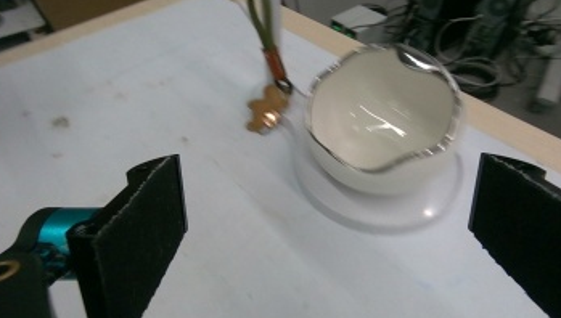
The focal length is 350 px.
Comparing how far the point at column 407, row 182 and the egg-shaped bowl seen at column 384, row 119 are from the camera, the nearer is the point at column 407, row 182.
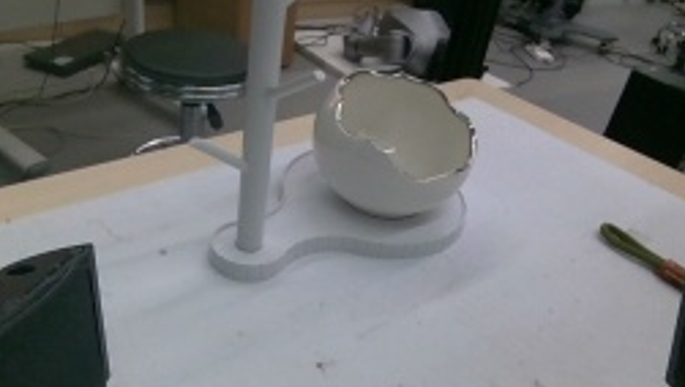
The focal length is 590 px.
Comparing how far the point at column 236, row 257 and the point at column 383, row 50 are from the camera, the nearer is the point at column 236, row 257.
